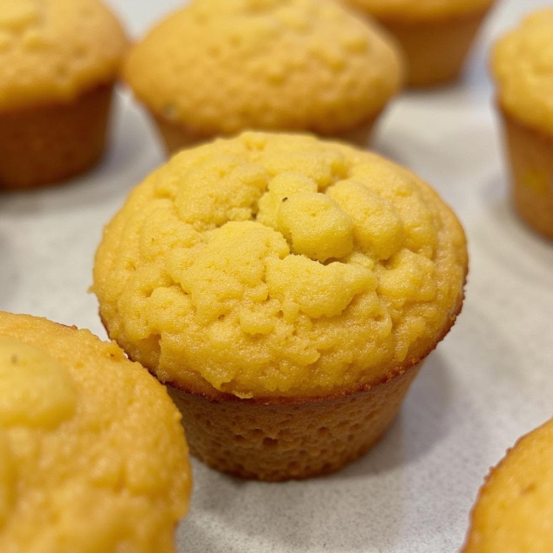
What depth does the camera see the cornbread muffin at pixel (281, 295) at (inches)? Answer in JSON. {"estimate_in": 8.2}
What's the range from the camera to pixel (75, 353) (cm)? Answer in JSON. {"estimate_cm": 19.7}
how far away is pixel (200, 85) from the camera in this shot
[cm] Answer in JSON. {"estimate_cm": 29.6}
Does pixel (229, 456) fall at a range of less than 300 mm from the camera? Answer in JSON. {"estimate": true}
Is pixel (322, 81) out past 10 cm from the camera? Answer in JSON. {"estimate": true}
